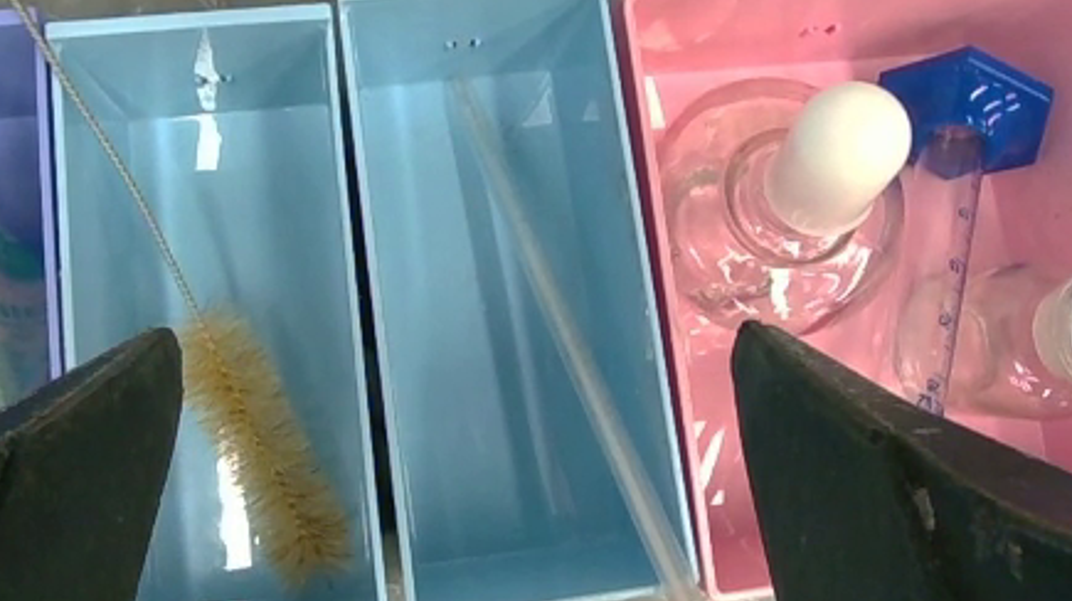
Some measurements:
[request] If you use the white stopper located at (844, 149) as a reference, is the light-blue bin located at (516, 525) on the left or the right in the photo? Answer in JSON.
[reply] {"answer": "left"}
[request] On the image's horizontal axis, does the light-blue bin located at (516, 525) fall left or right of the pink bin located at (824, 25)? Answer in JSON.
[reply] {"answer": "left"}
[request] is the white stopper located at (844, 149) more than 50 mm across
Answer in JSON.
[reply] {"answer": false}
